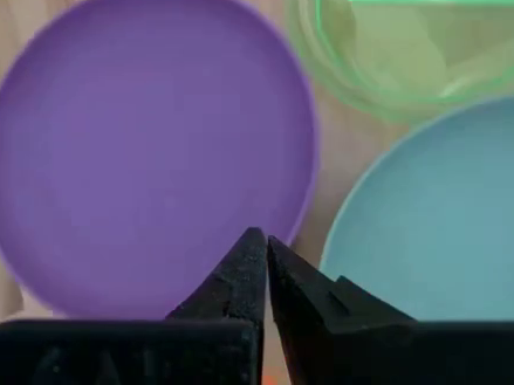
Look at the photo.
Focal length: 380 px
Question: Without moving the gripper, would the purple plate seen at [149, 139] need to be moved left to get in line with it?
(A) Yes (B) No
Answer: B

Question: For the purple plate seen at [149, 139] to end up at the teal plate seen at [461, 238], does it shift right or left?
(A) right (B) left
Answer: A

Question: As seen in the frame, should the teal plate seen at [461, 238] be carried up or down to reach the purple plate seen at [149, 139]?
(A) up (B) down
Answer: A

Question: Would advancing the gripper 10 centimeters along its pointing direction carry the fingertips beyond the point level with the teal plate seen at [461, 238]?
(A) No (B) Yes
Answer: B

